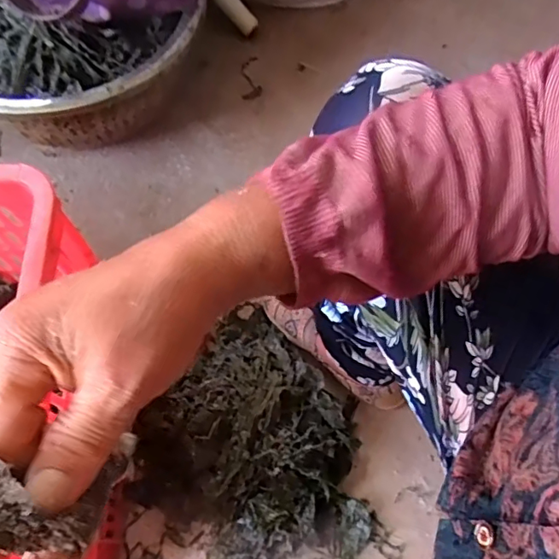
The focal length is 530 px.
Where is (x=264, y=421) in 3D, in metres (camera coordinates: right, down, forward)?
(-0.015, 0.165, 0.597)

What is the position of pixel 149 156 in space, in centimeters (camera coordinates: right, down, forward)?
(-19.8, -18.7, 87.2)

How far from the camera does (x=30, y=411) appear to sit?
18.6cm

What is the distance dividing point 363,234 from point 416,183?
0.109ft

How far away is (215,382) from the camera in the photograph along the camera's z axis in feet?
2.064

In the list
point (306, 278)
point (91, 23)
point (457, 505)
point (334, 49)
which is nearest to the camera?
point (306, 278)

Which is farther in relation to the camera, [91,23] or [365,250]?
[91,23]

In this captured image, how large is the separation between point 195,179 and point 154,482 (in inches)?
17.99

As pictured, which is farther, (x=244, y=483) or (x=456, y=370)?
(x=244, y=483)

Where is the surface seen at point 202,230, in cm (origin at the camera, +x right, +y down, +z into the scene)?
(-2.8, -1.8, 21.0)

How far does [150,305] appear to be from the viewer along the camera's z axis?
0.615 feet

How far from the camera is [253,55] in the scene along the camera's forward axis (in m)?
0.984

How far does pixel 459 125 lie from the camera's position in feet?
0.781

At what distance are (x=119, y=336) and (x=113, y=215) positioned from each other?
67.0cm

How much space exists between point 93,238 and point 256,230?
64.8cm

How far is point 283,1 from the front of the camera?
3.282ft

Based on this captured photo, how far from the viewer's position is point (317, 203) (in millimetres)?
216

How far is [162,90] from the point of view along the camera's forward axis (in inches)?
31.78

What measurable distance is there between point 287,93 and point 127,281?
81.4 centimetres

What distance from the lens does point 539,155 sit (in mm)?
239

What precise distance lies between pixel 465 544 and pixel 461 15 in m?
0.993

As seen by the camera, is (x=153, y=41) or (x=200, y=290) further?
(x=153, y=41)

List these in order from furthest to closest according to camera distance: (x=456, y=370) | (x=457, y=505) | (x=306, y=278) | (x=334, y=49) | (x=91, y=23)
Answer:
(x=334, y=49) → (x=91, y=23) → (x=456, y=370) → (x=457, y=505) → (x=306, y=278)
